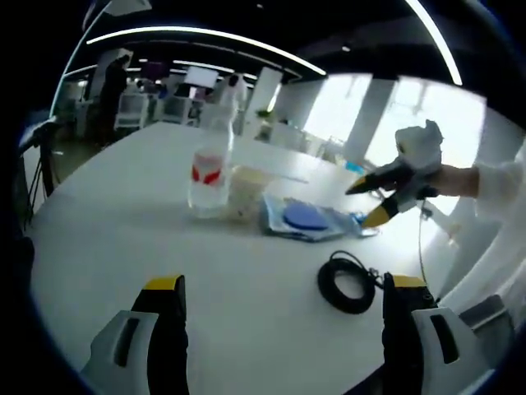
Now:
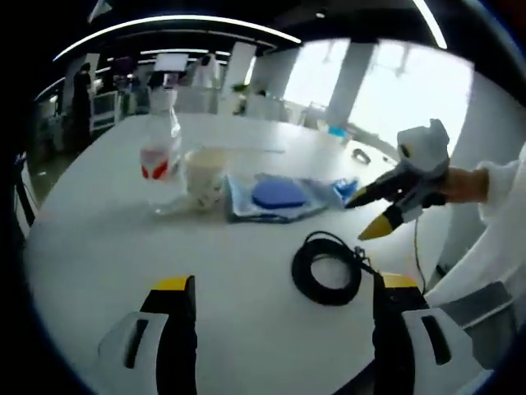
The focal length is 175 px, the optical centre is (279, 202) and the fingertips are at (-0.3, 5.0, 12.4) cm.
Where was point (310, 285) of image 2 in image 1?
[333, 294]
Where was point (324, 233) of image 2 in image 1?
[345, 253]
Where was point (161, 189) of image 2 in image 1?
[208, 194]
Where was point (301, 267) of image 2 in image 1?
[325, 279]
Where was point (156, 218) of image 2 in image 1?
[192, 220]
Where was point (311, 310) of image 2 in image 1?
[333, 315]
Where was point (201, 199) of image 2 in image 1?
[241, 210]
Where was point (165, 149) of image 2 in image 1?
[221, 158]
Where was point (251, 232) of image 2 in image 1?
[283, 246]
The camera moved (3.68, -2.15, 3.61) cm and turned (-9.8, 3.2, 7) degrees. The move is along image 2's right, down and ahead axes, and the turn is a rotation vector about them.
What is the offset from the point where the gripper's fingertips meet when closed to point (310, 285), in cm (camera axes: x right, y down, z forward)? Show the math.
In image 1: (333, 294)
Lens distortion: too large to triangulate
Depth by eye ~ 19.2 cm
Right of the camera ~ 3.8 cm
Down from the camera ~ 10.0 cm
From the fingertips = (right, down, depth) - fingertips = (3.8, 10.0, 19.2) - (-0.3, 5.0, 12.4) = (4.1, 5.0, 6.8) cm
If I closed now, would that point be between the fingertips? no
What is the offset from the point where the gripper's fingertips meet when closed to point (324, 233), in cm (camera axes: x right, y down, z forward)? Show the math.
In image 1: (345, 253)
Lens distortion: too large to triangulate
Depth by eye ~ 27.4 cm
Right of the camera ~ 7.2 cm
Down from the camera ~ 5.0 cm
From the fingertips = (right, down, depth) - fingertips = (7.2, 5.0, 27.4) - (-0.3, 5.0, 12.4) = (7.5, 0.0, 15.0) cm
If I closed now, would that point be between the fingertips? no
